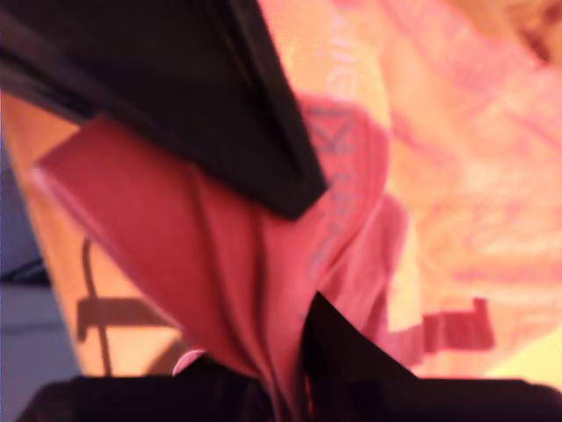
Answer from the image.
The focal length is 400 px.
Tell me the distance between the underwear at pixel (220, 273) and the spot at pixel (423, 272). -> about 138 mm
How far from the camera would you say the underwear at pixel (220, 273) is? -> about 78 mm
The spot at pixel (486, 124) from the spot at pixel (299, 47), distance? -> about 100 mm
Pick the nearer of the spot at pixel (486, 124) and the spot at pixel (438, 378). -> the spot at pixel (438, 378)
